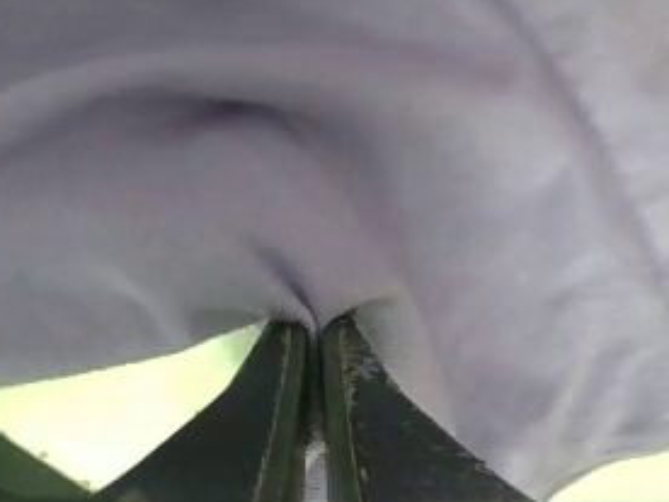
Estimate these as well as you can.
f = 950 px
Tell me how far into the scene the spot at (553,146) sits, measured from the camera.
A: 18.6 centimetres
B: 11.8 centimetres
C: 7.5 centimetres
D: 4.7 centimetres
Answer: A: 18.6 centimetres
So how far away from us is the spot at (558,299) in this picture?
A: 5.5 centimetres
B: 10.4 centimetres
C: 19.9 centimetres
Answer: C: 19.9 centimetres
What's the distance from my viewpoint to the spot at (376,299)?
A: 56.2 centimetres
B: 15.0 centimetres
C: 29.0 centimetres
Answer: B: 15.0 centimetres
At what distance from the camera does the spot at (493,335) appear?
A: 5.0 centimetres
B: 2.5 centimetres
C: 19.8 centimetres
D: 10.0 centimetres
Answer: C: 19.8 centimetres
Based on this photo, what's the distance between the spot at (493,335) and the spot at (563,277)?
A: 1.9 centimetres
B: 4.1 centimetres
Answer: A: 1.9 centimetres
Depth to the spot at (563,277), please.
A: 4.9 centimetres
B: 12.4 centimetres
C: 7.8 centimetres
D: 19.7 centimetres
Answer: D: 19.7 centimetres
